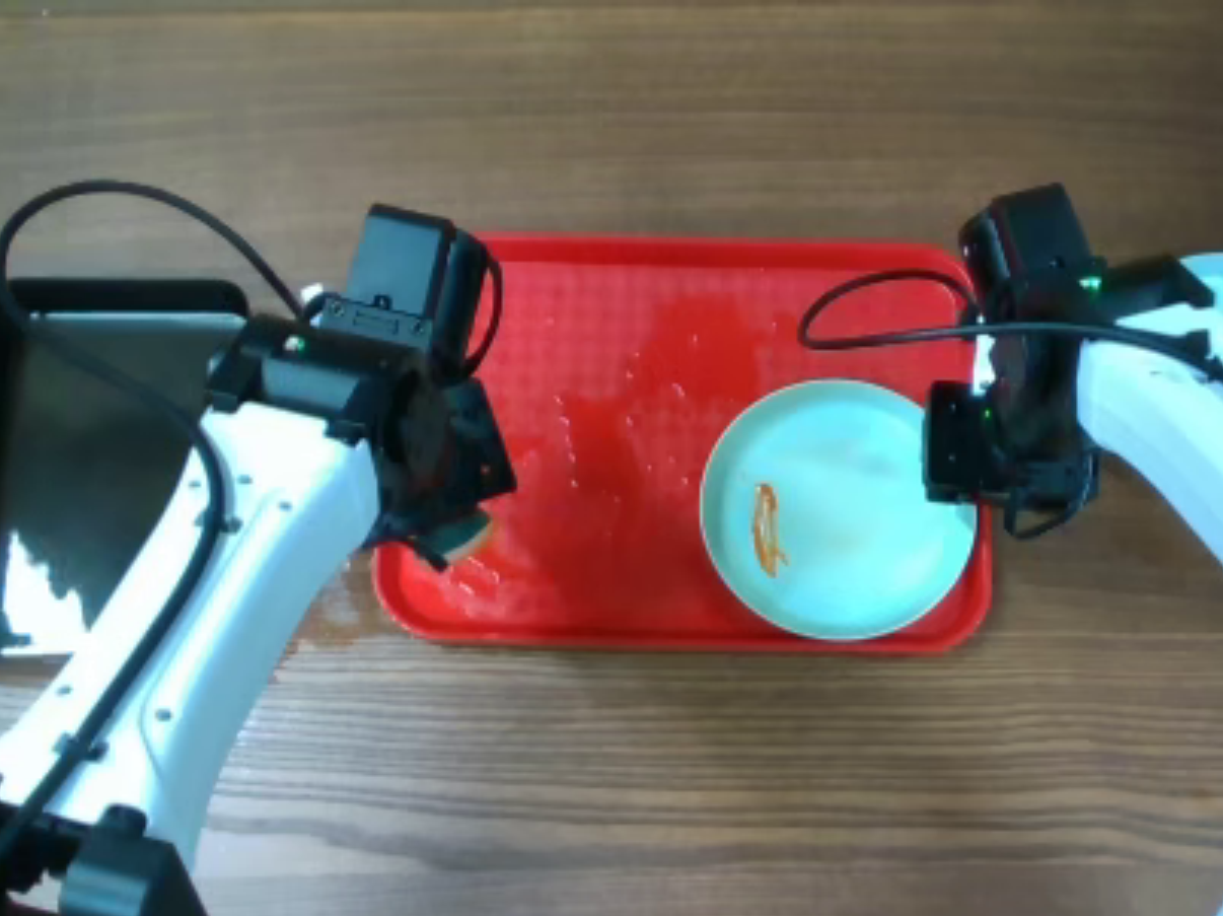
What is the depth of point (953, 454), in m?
0.80
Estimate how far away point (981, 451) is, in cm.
79.5
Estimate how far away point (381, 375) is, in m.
0.55
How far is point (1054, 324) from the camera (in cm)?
63.9
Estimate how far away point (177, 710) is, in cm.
44.7
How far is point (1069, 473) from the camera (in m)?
0.81
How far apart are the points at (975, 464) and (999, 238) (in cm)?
13.6
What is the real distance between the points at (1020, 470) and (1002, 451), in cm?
1.7
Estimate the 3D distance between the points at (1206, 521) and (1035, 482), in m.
0.24
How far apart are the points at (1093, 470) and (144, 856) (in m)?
0.58
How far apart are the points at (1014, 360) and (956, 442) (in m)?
0.15
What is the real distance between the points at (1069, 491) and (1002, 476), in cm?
4.3
